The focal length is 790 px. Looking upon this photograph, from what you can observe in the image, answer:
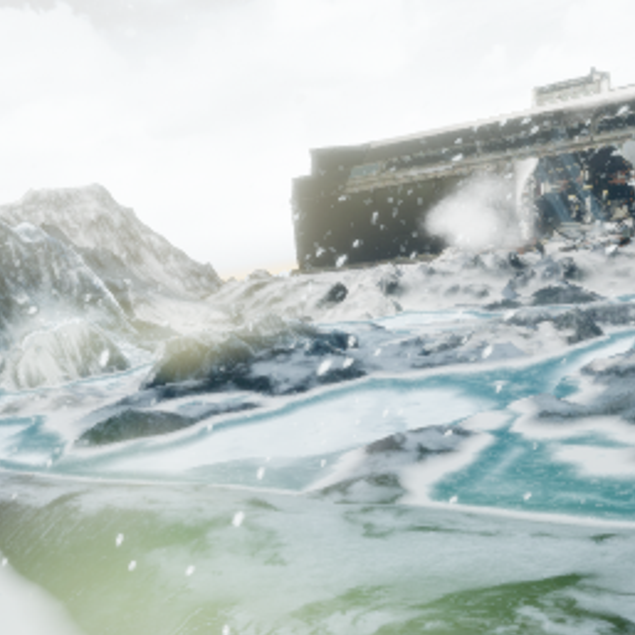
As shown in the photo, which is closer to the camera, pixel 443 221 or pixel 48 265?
pixel 48 265

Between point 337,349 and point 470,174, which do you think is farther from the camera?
point 470,174

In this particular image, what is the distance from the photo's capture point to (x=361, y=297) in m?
24.8

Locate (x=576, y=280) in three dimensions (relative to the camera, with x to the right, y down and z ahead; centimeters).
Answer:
(672, -85, 2313)

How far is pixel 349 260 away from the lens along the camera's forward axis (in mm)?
31711

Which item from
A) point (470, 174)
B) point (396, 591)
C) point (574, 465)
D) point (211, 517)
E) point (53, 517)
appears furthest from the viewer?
point (470, 174)

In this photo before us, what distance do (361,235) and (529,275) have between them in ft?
28.9

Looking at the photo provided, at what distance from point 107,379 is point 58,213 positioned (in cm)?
1243

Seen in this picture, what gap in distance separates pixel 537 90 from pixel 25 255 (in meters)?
20.5

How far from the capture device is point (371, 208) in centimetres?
3094

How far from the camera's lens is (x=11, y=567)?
763cm

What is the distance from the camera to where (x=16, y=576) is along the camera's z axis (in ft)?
24.3

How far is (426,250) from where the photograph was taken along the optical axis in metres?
30.2

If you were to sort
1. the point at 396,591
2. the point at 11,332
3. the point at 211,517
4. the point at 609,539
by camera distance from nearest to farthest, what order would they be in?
1. the point at 396,591
2. the point at 609,539
3. the point at 211,517
4. the point at 11,332

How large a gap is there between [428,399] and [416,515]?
6575mm

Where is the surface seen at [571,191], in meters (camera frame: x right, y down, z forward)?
(9.65, -4.75, 34.31)

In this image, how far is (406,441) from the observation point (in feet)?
34.1

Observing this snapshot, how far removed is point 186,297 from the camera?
28817mm

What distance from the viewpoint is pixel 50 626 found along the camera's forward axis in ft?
20.9

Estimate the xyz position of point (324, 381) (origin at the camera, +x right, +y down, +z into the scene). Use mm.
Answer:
(53, 1256, 15073)

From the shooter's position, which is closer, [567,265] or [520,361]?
[520,361]

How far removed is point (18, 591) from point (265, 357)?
9.67 meters

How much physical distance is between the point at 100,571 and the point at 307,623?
2.65m
